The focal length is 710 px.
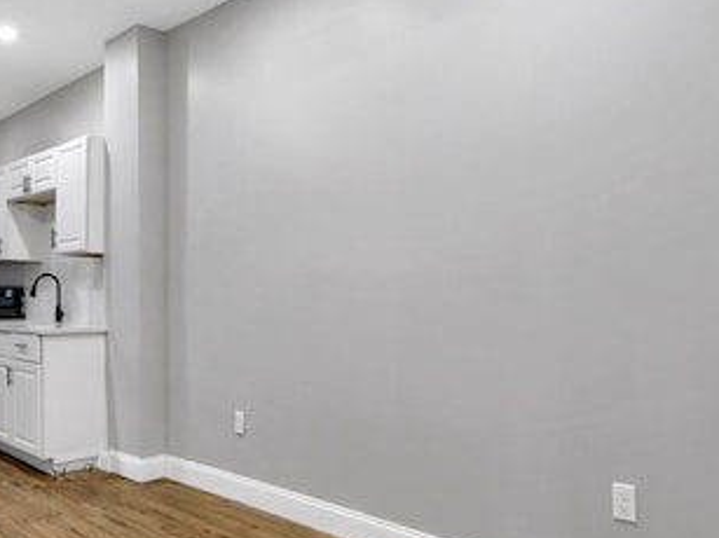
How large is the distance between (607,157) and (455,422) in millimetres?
1159

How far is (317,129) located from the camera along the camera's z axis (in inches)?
140

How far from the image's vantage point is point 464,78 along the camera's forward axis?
3004mm

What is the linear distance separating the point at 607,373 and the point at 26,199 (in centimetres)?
446

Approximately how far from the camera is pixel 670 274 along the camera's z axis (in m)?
2.49

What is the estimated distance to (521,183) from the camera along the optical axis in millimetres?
2844

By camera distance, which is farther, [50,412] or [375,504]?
[50,412]

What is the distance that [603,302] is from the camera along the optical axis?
8.64 ft

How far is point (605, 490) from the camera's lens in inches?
102

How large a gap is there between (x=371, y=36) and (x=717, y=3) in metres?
1.40

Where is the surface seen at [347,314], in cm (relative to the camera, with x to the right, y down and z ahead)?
(-7, 22, 338)

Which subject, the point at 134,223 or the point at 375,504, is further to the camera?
the point at 134,223

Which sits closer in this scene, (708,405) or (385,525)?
(708,405)

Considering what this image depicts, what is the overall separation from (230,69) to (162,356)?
1.80m

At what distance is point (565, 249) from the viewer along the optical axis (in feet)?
8.95

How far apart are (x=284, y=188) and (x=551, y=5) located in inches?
59.9

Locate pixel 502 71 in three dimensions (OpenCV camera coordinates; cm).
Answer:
(53, -76, 290)

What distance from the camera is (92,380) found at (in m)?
4.35

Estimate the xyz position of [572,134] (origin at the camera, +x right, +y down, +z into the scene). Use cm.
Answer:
(74, -48, 272)

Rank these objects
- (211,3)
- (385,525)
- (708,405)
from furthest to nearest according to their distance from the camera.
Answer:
(211,3)
(385,525)
(708,405)

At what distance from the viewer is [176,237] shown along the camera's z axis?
4.31 meters

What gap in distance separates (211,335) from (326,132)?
139 centimetres

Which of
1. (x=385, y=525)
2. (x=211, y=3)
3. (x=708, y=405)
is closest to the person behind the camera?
(x=708, y=405)
